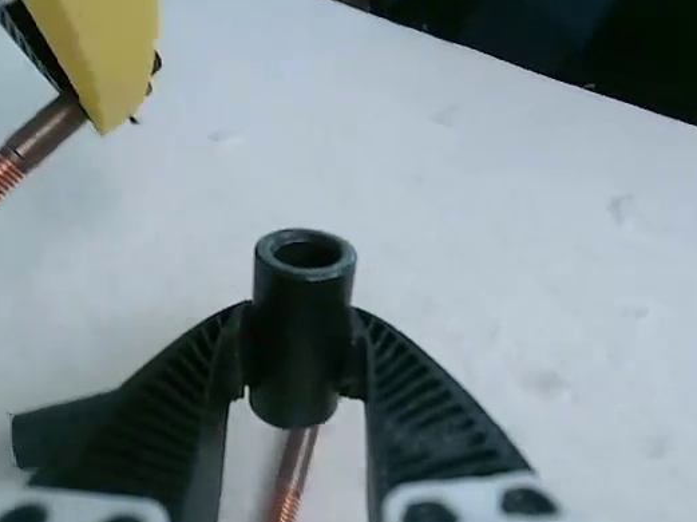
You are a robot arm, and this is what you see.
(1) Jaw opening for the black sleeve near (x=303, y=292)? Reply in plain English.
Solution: Roughly 2.2 cm.
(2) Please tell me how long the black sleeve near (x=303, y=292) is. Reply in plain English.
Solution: Roughly 4.4 cm at its longest.
